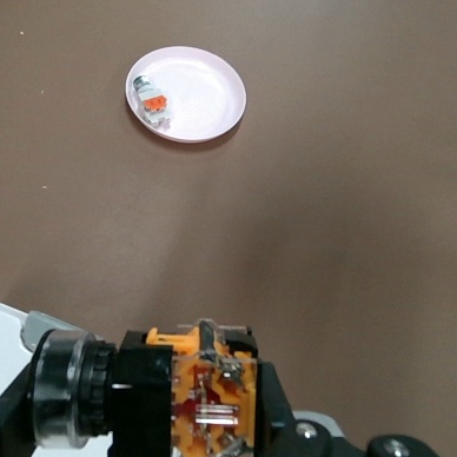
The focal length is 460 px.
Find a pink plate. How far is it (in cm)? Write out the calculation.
Position in the image: (210, 113)
Endpoints: (126, 79), (243, 109)
Apparent size = √((243 − 126)² + (109 − 79)²) = 121 px
Real size ≈ 18.5 cm
Distance = focal length × real size / apparent size = 460 × 18.5 / 121 = 70.3 cm
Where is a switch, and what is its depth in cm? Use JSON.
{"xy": [213, 408], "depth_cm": 12.1}
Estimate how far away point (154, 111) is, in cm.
67.2
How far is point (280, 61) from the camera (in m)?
0.773
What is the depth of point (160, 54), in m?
0.727
